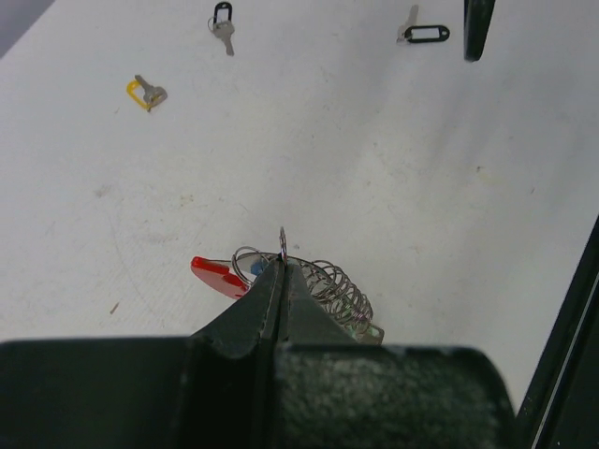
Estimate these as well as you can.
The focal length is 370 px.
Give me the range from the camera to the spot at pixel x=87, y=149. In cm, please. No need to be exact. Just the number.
41

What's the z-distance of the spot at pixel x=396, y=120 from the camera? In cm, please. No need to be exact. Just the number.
38

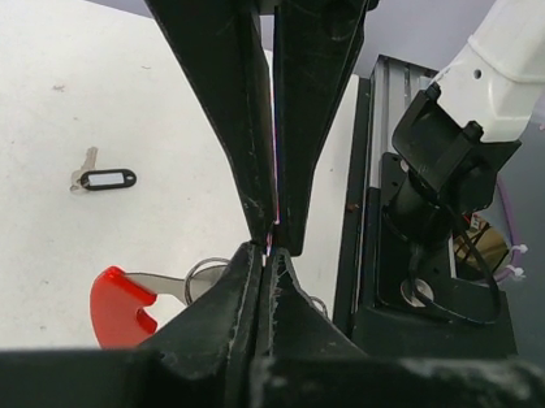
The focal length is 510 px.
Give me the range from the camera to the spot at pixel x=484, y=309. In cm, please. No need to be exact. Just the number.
45

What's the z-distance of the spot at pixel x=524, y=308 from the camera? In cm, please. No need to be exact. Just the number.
47

